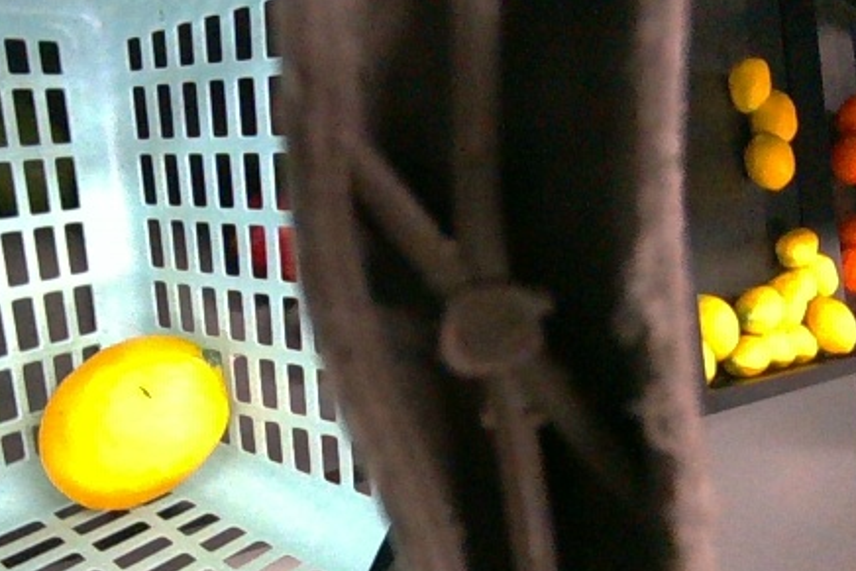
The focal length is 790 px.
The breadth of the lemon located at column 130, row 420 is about 3.1 inches.
